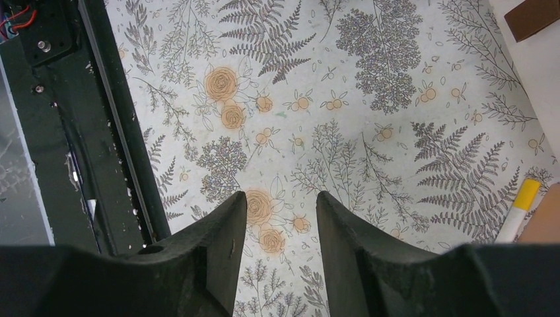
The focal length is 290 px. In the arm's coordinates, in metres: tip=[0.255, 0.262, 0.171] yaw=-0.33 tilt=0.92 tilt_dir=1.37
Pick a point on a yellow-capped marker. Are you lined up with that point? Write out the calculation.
Yellow-capped marker: at (531, 185)
Going straight down, the gripper lands at: (307, 183)
Error right in the image: about 0.216 m
Error up in the image: about 0.000 m
Image right, in the arm's axes = (cos(yaw), sin(yaw)) = (cos(-0.33), sin(-0.33)) = (0.946, -0.324)
Image up, in the arm's axes = (-sin(yaw), cos(yaw)) = (0.324, 0.946)
Move = error right * image right + error up * image up = 0.216 * (0.946, -0.324) + 0.000 * (0.324, 0.946) = (0.204, -0.070) m
Target = tip + move = (0.255, 0.262) + (0.204, -0.070) = (0.459, 0.192) m
Distance to move = sqrt(0.204^2 + (-0.070)^2) = 0.216 m
Lined up (within 0.02 m)? 0.216 >= 0.02, so no
